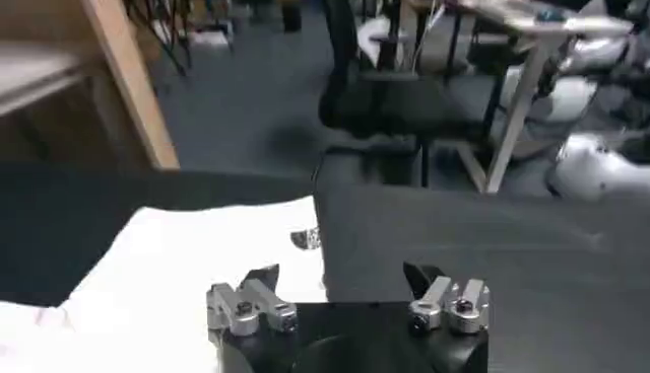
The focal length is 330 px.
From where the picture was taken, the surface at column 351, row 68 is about 4.2 feet away.
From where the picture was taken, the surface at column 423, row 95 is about 4.7 feet away.
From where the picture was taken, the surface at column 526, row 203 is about 1.1 feet away.
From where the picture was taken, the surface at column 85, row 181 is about 1.3 feet away.
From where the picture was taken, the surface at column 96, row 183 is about 1.3 feet away.
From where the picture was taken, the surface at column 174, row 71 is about 10.8 feet away.
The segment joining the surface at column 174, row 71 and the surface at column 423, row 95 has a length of 9.2 feet.
